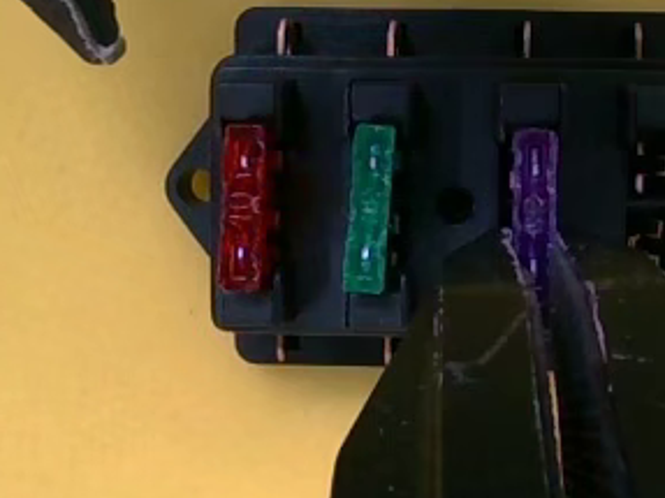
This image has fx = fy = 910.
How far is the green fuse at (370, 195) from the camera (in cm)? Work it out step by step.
Real size ≈ 2.2 cm
Endpoints: (362, 293), (376, 125)
Size in the image = √((376 - 362)² + (293 - 125)²) = 169 px
Distance = focal length × real size / size in the image = 910 × 2.2 / 169 = 11.8 cm
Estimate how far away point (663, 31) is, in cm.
13.1
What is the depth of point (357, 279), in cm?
11.9
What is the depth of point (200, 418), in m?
0.141
